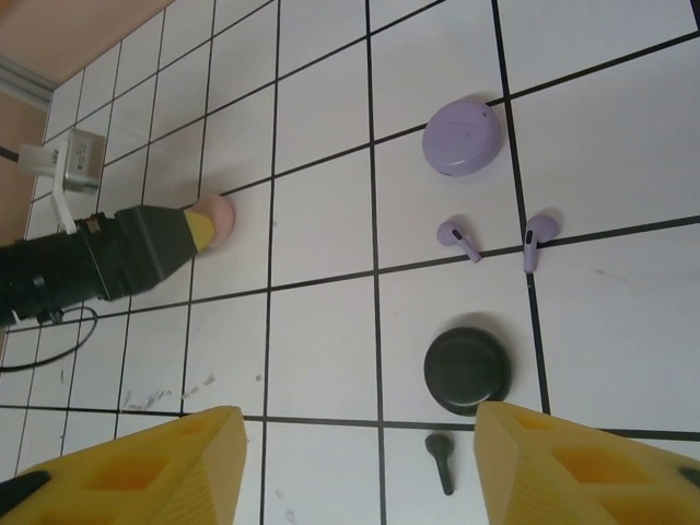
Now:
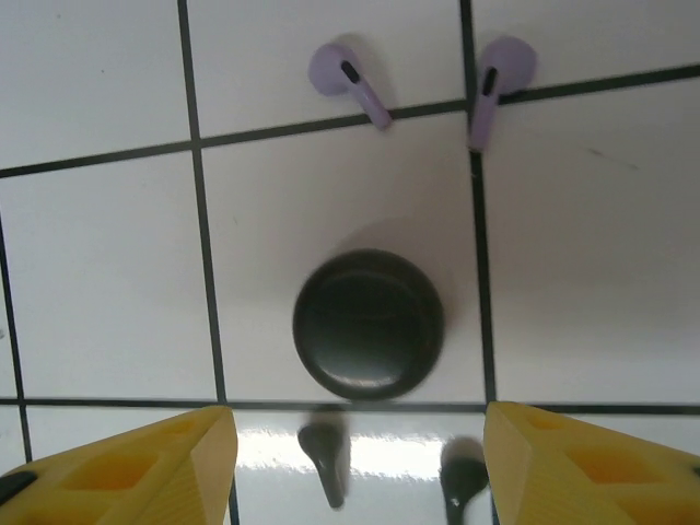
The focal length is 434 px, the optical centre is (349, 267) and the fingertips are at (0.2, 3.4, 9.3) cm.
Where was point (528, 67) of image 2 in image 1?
[554, 228]
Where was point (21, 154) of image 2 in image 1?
[287, 277]
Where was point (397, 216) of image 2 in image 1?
[485, 309]
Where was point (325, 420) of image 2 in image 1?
[443, 433]
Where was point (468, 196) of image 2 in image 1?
[526, 297]
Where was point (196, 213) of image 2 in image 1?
[373, 309]
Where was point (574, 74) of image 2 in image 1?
[582, 231]
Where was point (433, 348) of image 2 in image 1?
[504, 386]
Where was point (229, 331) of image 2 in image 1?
[387, 377]
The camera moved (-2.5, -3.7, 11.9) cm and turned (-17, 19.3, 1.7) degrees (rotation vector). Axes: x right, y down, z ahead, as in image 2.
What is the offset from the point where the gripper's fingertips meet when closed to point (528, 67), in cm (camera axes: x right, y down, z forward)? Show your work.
In image 1: (554, 228)
Lens distortion: small
Corrected for the turn = (554, 228) rotated by (17, -19.3, -1.7) degrees = (399, 96)
Disparity in x = 399 - 528 = -129 px
Pixels from centre = 399 - 349 = 50 px
Depth = (focal length * move right - pixels from centre * move ahead) / disparity = (434 * (-2.5) - 50 * 11.9) / (-129) = (-1085 - 595) / (-129) = -1680 / (-129) = 13.0 cm
Right of the camera = (x - centre x) * depth / focal length = (528 - 349) * 13.0 / 434 = 5.4 cm
Down from the camera = (y - centre y) * depth / focal length = (67 - 267) * 13.0 / 434 = -6.0 cm
Offset = (right, down, depth) - fingertips = (5.4, -6.0, 13.0) - (0.2, 3.4, 9.3) = (5.2, -9.4, 3.7) cm
Between the fingers? no
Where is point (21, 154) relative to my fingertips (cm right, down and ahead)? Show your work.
In image 1: (287, 277)
Lens distortion: small
Corrected for the turn = (287, 277) rotated by (17, -19.3, -1.7) degrees = (115, 142)
Disparity in x = 115 - 21 = 94 px
Pixels from centre = 115 - 349 = -234 px
Depth = (focal length * move right - pixels from centre * move ahead) / disparity = (434 * (-2.5) - (-234) * 11.9) / 94 = (-1085 - (-2784.6)) / 94 = 1699.6 / 94 = 18.1 cm
Right of the camera: about -13.9 cm
Down from the camera: about -4.8 cm
Offset = (right, down, depth) - fingertips = (-13.9, -4.8, 18.1) - (0.2, 3.4, 9.3) = (-14.1, -8.2, 8.8) cm
Between the fingers? no
